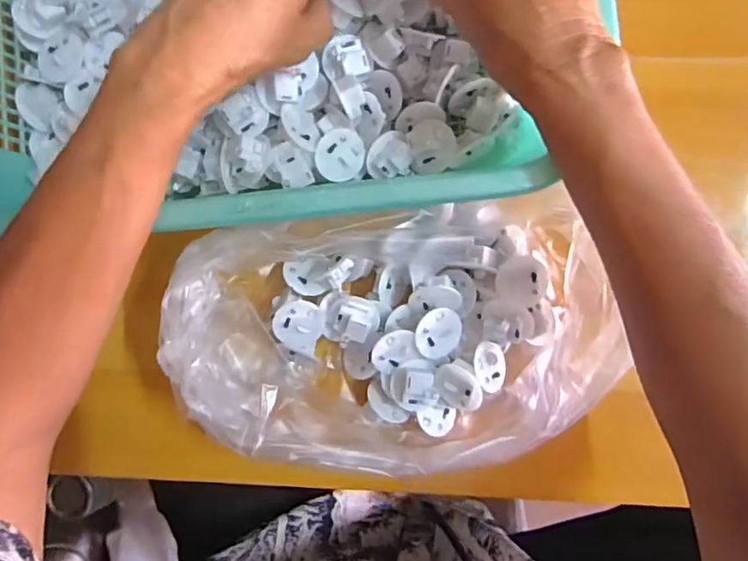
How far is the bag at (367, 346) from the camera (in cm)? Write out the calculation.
Endpoints: (160, 367), (618, 308)
Real size ≈ 28.6 cm
Size in pixels = √((618 − 160)² + (367 − 308)²) = 462 px
Focal length ≈ 580 px
Distance from the camera = focal length × real size ÷ size in pixels = 580 × 28.6 ÷ 462 = 35.9 cm
